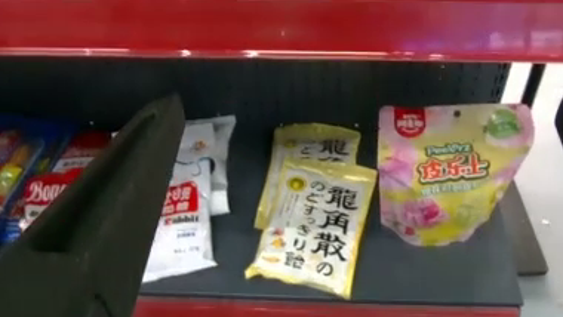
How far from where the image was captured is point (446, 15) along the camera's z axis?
0.273 meters

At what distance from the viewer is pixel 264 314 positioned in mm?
626

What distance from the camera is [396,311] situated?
0.600 m

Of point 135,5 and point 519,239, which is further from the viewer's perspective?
point 519,239

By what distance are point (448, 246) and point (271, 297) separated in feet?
0.791

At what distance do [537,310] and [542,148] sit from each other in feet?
1.670

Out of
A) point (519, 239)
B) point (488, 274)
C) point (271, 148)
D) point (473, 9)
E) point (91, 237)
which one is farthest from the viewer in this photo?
point (519, 239)

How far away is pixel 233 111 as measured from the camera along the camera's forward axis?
2.657 feet

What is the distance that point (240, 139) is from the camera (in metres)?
0.793

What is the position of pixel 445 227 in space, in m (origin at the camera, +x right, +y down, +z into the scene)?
(0.213, 0.089, 0.619)

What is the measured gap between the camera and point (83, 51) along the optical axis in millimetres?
313

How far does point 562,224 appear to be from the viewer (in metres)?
1.242

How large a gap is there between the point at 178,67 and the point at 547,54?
576 millimetres

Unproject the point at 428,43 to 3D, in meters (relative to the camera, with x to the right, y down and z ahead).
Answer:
(0.089, -0.068, 0.281)

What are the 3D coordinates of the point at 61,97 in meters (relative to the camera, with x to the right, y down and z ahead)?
(-0.346, -0.099, 0.819)

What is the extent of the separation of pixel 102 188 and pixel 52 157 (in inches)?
30.00

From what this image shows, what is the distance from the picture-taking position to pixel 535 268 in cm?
114.6

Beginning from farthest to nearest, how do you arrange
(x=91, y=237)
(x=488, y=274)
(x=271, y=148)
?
(x=271, y=148) > (x=488, y=274) > (x=91, y=237)

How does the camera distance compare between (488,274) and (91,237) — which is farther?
(488,274)

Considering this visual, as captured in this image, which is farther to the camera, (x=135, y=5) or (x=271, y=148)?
(x=271, y=148)

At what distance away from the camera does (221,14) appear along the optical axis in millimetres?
291

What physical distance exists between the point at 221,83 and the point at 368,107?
0.234 meters

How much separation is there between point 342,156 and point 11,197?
0.471m
